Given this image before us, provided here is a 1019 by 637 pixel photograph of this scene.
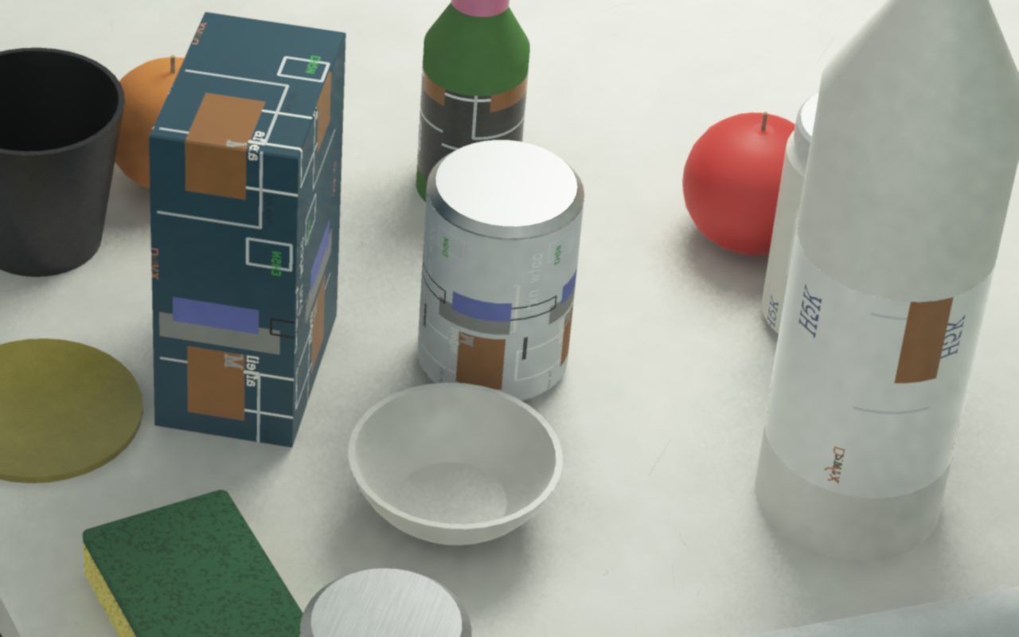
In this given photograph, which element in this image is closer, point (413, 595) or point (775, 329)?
point (413, 595)

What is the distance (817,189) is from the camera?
1210mm

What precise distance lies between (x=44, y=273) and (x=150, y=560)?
0.24 m

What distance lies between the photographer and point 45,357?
4.521 ft

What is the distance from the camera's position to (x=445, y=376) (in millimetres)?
1373

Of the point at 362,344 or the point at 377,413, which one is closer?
the point at 377,413

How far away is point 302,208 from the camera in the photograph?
1.27 m

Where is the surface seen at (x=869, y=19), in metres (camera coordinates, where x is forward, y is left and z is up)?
(1.184, -0.149, 0.124)

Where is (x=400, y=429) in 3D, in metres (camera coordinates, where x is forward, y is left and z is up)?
(1.334, 0.051, -0.052)

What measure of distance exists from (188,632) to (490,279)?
8.93 inches

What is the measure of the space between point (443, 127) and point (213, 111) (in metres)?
0.22

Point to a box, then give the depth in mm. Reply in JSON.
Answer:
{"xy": [246, 227], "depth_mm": 1265}

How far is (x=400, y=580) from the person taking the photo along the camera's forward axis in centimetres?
111.3

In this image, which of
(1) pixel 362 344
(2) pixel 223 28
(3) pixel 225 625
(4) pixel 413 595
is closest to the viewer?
(4) pixel 413 595

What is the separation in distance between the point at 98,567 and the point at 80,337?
7.25 inches

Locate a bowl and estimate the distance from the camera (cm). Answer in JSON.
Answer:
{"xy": [454, 462], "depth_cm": 134.0}

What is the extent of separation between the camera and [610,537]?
1.31 m

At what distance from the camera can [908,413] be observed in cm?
125.6

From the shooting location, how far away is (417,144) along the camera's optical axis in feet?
5.04
